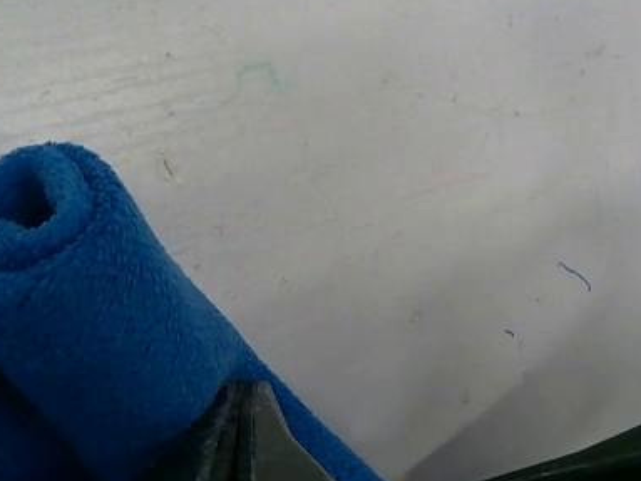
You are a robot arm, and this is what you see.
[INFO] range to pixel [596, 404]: 26 centimeters
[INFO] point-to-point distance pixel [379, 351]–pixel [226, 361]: 7 centimeters
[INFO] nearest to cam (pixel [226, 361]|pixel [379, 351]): pixel [226, 361]
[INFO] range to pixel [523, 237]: 24 centimeters
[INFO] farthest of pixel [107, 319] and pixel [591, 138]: pixel [591, 138]
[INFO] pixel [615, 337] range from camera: 27 centimeters
